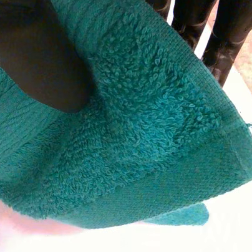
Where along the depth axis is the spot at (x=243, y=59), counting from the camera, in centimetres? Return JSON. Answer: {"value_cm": 60.2}
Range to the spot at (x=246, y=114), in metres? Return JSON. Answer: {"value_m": 0.537}
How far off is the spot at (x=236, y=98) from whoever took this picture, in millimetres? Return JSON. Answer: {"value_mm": 540}
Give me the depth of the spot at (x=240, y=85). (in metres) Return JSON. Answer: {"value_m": 0.589}
